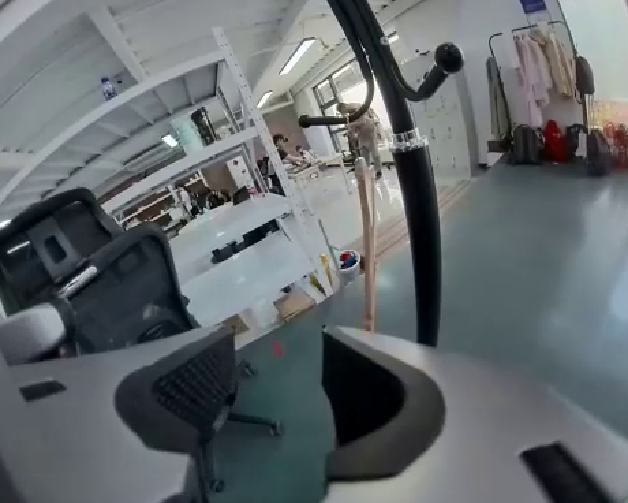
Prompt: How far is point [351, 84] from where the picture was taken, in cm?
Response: 402.4 centimetres

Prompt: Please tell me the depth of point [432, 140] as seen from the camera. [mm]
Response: 2811 millimetres

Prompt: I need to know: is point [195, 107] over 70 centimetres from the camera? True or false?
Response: True

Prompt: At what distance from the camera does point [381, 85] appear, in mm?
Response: 215 millimetres

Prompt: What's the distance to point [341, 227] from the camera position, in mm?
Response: 2745 millimetres

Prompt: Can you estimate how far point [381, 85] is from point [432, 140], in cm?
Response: 347.4 centimetres

